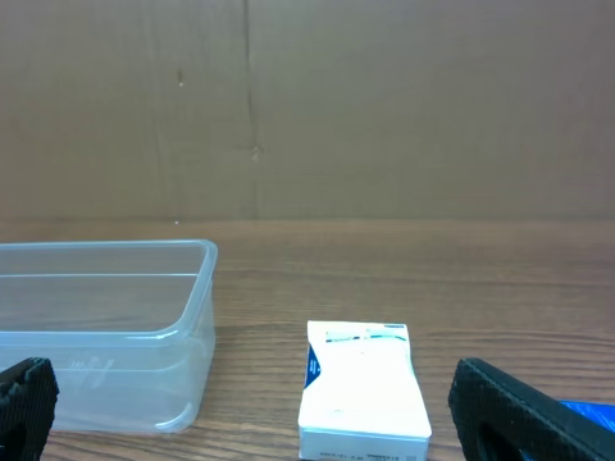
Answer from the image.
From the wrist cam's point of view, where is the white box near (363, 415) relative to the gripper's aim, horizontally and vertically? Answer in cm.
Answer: Right by 7.2 centimeters, down by 14.4 centimeters.
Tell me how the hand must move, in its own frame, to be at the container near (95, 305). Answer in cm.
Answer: Left by 15.2 centimeters, down by 16.8 centimeters, forward by 26.9 centimeters.
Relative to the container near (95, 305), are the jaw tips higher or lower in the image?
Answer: Lower.
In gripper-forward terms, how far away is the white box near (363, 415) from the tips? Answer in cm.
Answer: 11.6 centimeters.
